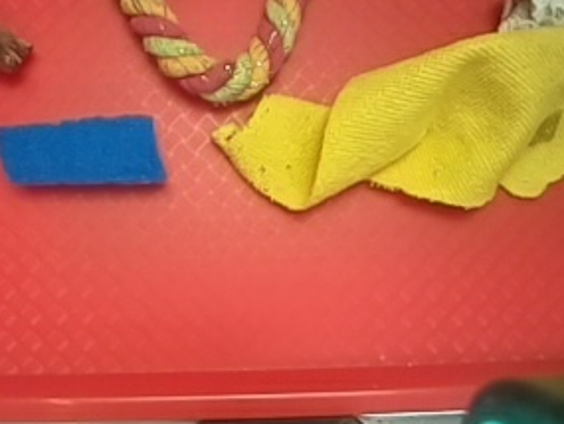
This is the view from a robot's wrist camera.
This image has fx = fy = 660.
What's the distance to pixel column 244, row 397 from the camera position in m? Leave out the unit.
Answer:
0.27
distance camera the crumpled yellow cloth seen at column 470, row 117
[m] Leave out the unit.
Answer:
0.29
